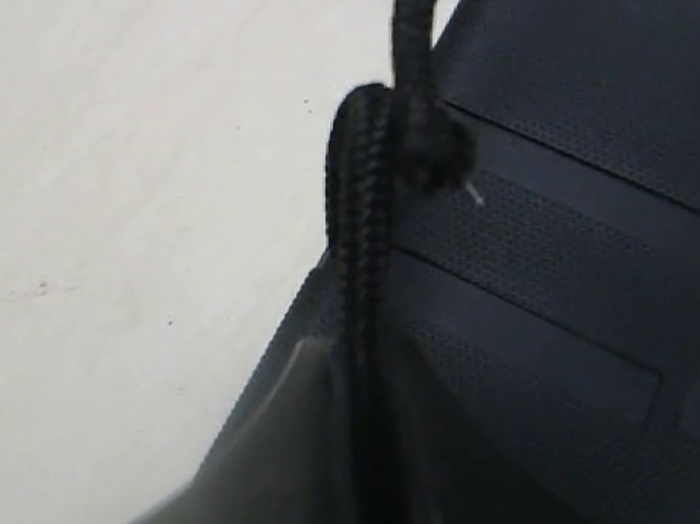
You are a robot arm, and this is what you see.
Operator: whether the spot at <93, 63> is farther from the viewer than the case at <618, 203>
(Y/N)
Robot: Y
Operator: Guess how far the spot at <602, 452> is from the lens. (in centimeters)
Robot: approximately 15.8 cm
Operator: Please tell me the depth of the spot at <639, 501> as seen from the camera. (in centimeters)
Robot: approximately 15.5 cm
